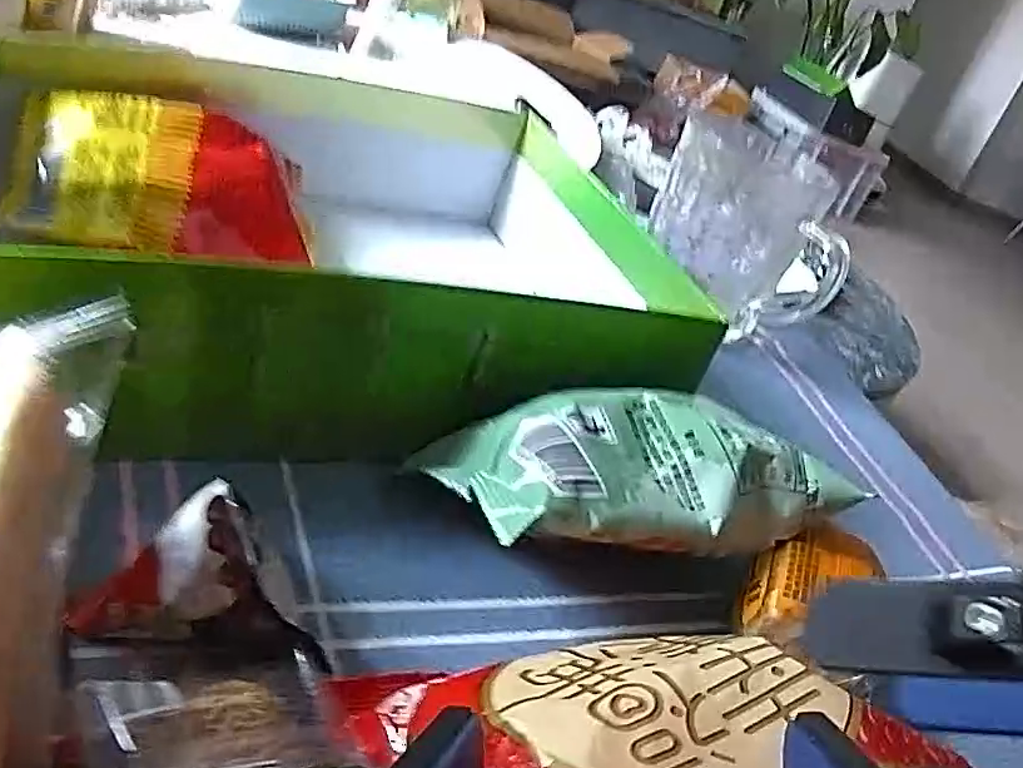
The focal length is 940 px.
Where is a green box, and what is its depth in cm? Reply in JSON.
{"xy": [346, 348], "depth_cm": 26.6}
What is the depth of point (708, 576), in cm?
32.8
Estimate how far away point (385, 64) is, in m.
0.967
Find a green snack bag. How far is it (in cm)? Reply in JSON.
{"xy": [616, 467], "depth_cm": 26.7}
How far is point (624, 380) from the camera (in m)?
0.325
